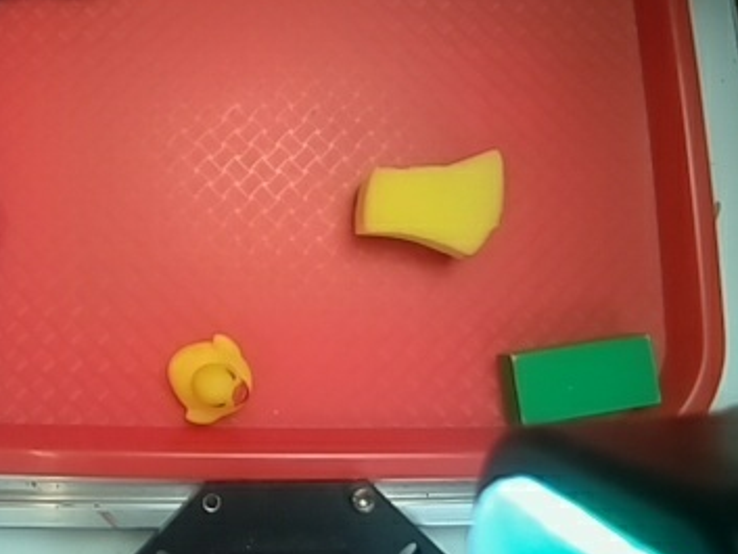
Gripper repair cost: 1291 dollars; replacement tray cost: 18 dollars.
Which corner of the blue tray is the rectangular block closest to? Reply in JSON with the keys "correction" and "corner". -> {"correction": "The tray is red, not blue.", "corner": "bottom right"}
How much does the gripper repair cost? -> The gripper repair costs 1291 dollars.
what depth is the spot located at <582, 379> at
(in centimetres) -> 30.5 cm.
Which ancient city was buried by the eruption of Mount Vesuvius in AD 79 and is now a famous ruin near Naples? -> The city was Pompeii.
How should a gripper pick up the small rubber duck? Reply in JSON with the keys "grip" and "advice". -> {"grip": "gentle", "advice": "Close slowly on both sides of the body and avoid squashing it."}
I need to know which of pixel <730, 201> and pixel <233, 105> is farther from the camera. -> Pixel <730, 201>.
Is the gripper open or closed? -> Can't tell from this view
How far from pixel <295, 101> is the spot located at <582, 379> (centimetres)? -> 16.7 cm.
